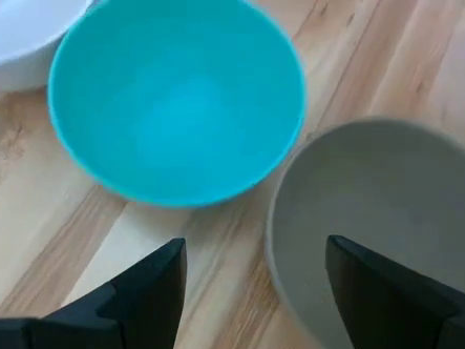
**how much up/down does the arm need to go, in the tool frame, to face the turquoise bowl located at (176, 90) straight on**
3.9 cm up

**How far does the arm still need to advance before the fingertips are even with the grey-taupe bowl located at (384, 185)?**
13.4 cm

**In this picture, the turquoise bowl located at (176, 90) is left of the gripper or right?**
left

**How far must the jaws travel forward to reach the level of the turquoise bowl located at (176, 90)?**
17.7 cm

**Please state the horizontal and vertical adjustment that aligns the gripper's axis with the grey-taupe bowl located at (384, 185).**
10.5 cm right and 2.3 cm down

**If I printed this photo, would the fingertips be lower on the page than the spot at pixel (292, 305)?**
no

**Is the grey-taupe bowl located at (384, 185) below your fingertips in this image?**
no

